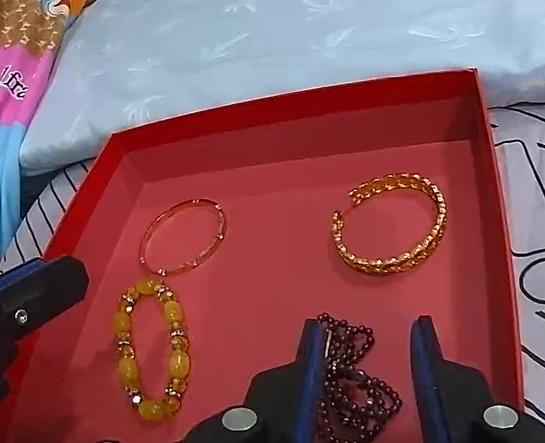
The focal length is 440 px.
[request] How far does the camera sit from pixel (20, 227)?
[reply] 37.6 cm.
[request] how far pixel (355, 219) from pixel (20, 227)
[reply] 32.0 cm.
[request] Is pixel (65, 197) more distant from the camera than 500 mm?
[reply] No.
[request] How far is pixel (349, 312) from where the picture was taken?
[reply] 19.8 cm.
